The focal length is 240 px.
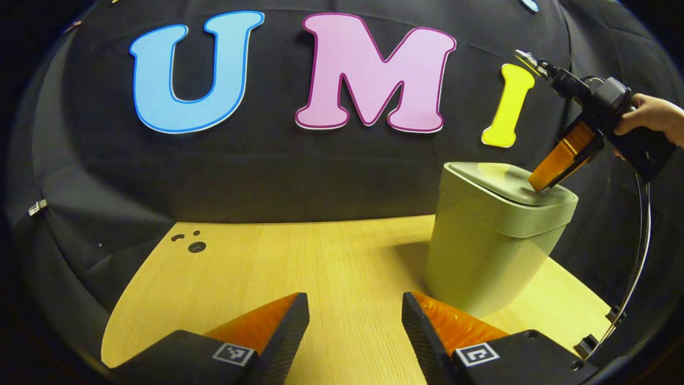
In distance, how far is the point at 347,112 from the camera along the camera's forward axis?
0.47 m

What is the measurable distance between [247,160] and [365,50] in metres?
0.38

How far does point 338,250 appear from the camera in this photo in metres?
0.54

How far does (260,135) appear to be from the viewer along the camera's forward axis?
47.1 cm

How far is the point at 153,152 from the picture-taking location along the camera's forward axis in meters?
0.42

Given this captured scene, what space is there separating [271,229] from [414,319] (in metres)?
0.55

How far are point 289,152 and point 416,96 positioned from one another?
32.0cm

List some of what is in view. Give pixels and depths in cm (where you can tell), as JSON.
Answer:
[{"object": "thin cable", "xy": [641, 247]}, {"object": "wooden table", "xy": [322, 267], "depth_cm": 48.0}, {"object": "pale green bin", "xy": [495, 252], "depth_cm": 25.0}]

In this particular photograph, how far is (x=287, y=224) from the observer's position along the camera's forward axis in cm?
63.5

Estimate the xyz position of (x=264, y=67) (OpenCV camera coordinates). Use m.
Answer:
(-0.159, -0.284, 0.393)

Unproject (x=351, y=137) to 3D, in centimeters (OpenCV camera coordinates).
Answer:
(2.1, -13.8, 50.9)

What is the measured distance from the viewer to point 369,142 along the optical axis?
0.52m

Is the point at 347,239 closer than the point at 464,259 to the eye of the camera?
No

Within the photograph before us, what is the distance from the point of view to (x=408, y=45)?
410mm

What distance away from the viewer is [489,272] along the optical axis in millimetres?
265

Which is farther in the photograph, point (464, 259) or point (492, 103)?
point (492, 103)

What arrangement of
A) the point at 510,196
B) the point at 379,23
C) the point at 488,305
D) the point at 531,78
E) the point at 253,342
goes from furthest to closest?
the point at 531,78
the point at 379,23
the point at 488,305
the point at 510,196
the point at 253,342

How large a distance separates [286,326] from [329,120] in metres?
0.45
